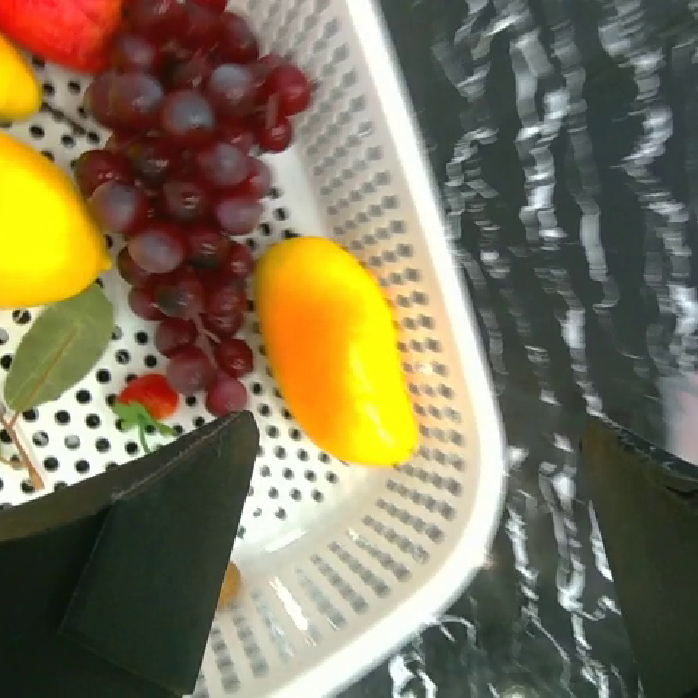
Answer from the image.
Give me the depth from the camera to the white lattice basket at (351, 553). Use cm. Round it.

28 cm or so.

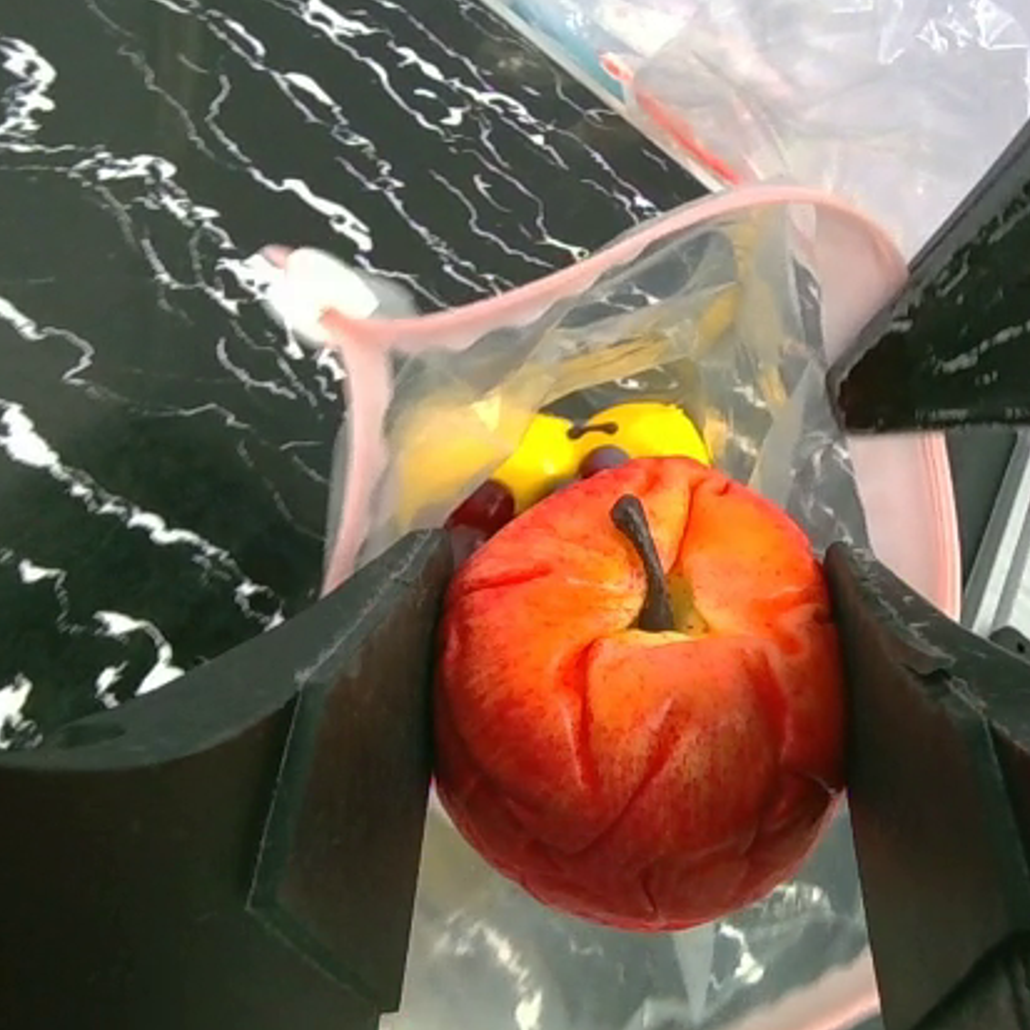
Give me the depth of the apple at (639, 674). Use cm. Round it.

12 cm or so.

